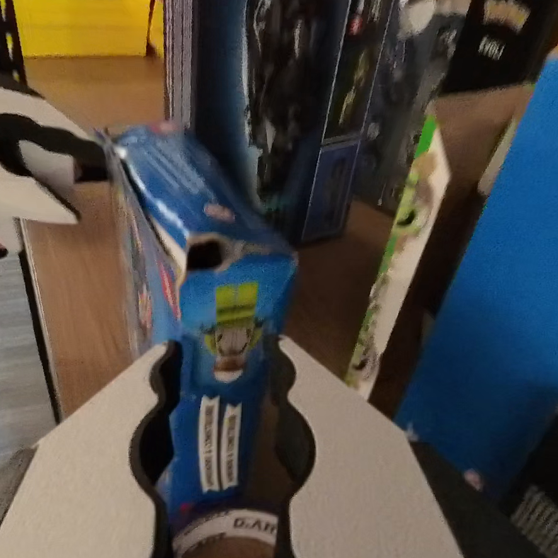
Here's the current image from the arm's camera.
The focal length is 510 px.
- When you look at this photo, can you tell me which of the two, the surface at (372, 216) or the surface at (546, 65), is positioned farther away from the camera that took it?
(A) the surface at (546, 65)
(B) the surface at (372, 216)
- B
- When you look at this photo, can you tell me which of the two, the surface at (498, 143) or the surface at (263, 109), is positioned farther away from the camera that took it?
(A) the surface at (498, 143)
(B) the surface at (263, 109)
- B
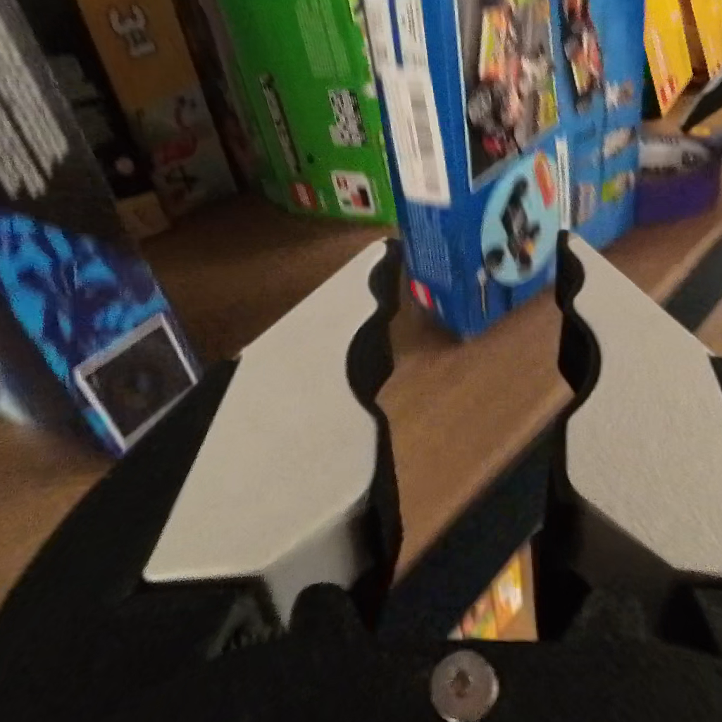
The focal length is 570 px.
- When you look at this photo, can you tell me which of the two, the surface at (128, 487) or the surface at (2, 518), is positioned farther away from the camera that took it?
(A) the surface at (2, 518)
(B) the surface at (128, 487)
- A
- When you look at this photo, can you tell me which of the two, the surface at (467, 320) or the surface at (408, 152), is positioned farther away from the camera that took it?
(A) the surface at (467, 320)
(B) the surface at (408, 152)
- A
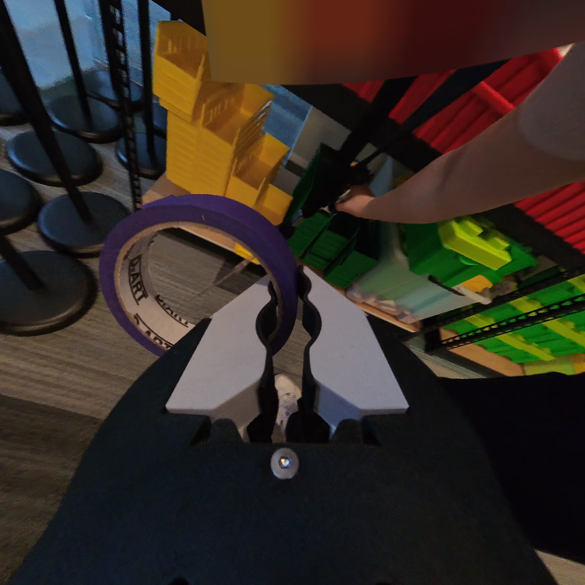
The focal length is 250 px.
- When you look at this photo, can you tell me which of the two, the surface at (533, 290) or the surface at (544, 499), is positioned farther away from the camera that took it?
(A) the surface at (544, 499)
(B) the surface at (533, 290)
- B
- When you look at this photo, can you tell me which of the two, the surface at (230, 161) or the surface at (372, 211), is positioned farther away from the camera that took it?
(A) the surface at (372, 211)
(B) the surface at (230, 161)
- B
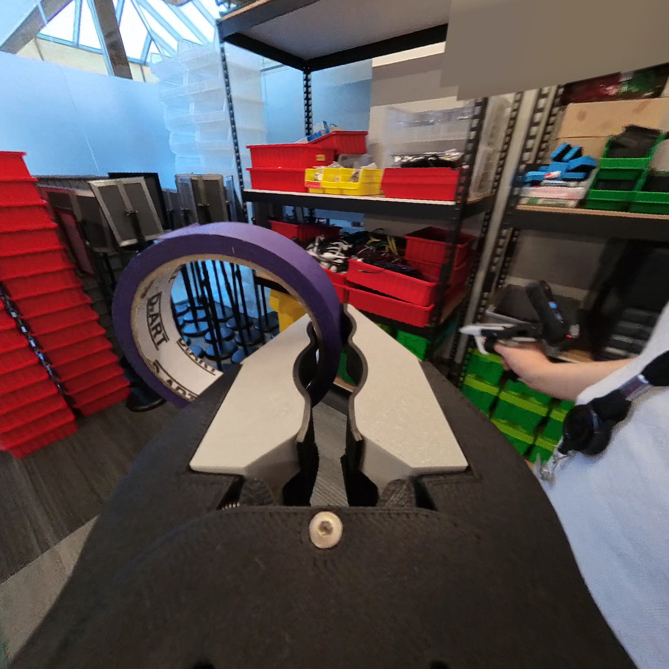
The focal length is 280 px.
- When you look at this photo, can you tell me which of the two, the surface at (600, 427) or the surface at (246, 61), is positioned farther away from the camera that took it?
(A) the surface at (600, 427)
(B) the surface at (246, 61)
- B
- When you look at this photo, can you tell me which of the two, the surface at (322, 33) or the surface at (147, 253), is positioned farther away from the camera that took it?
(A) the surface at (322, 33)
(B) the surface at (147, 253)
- A
